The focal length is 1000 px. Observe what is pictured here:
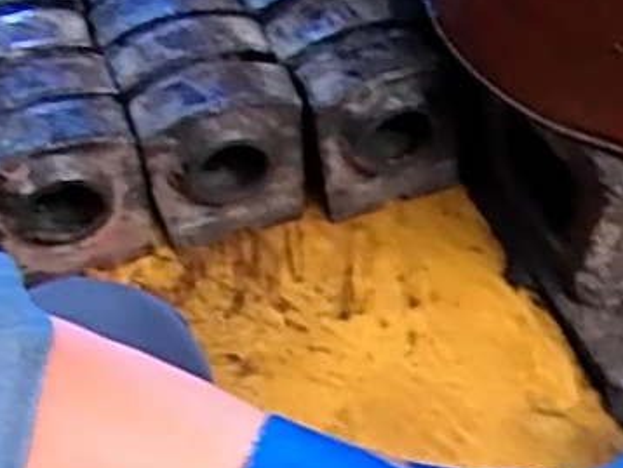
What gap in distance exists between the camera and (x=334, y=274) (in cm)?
101.1

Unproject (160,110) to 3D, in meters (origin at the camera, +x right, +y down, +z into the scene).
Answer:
(-0.142, -0.116, 0.937)

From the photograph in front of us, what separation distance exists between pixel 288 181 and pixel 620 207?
1.109 feet

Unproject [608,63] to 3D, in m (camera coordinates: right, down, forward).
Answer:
(0.215, -0.124, 0.739)

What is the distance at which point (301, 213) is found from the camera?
1.05 m

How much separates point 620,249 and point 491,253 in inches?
5.94

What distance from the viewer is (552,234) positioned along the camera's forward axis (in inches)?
37.49

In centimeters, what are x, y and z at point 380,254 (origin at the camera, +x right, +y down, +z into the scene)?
(6.9, 2.2, 102.1)

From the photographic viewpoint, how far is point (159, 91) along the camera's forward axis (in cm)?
96.1

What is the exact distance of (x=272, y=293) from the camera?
100.2cm

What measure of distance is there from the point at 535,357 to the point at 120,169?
1.399 ft

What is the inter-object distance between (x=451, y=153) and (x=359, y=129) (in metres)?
0.12

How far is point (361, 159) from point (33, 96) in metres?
0.32

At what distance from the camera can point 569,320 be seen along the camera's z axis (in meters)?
0.93

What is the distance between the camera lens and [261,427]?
34.8 cm

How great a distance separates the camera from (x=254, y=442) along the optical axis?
338mm

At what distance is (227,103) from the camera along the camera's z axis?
93.5cm
